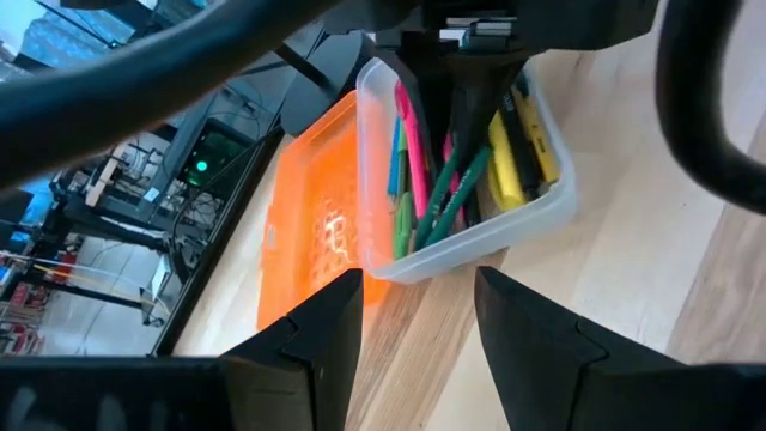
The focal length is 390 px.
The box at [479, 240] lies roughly 10.4 cm from the fingertips.
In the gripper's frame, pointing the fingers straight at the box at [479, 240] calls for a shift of 3.9 cm right and 2.5 cm down.
